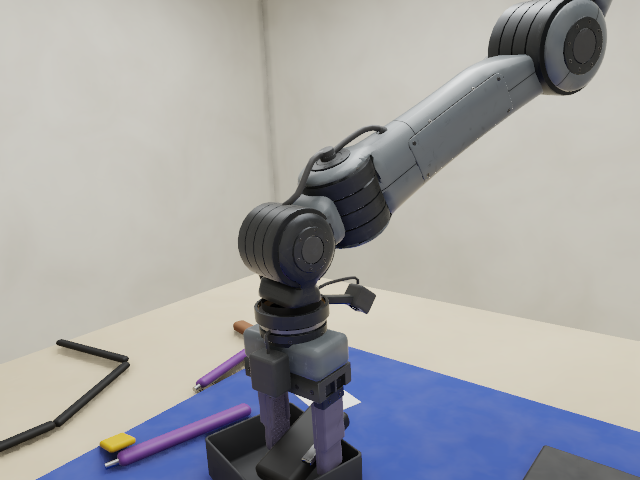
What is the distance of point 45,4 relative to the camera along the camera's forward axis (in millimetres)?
2082

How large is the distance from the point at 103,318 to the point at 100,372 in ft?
5.731

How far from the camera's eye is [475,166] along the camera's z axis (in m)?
2.368

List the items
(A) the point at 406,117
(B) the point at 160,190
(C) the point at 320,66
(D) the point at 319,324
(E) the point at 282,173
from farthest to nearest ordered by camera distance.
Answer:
(E) the point at 282,173
(C) the point at 320,66
(B) the point at 160,190
(A) the point at 406,117
(D) the point at 319,324

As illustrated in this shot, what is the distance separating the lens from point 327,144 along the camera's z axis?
287.6 cm

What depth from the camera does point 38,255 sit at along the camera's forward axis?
85.40 inches

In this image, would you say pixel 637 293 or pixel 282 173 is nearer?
pixel 637 293

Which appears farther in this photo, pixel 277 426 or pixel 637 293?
pixel 637 293

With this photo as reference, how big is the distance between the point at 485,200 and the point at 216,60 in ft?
5.127

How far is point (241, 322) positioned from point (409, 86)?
1873mm

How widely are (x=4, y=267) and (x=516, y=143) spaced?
85.30 inches

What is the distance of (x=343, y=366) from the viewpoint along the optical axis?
1.574ft

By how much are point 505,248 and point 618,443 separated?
1.864 m

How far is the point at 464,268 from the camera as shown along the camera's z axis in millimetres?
2509

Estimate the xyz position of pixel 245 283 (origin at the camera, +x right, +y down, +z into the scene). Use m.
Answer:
(-0.175, 0.102, 1.226)

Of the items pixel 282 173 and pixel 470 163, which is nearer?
pixel 470 163

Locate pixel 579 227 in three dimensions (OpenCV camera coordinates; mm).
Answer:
(1067, -51, 2142)

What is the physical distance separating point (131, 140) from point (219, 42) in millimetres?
754

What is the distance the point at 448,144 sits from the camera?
20.08 inches

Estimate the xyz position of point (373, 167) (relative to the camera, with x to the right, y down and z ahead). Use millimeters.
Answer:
(50, -68, 487)

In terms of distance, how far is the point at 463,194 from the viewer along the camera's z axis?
243.3 centimetres

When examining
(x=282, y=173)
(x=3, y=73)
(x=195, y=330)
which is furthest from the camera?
(x=282, y=173)

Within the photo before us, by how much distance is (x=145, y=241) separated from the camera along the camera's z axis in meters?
2.553
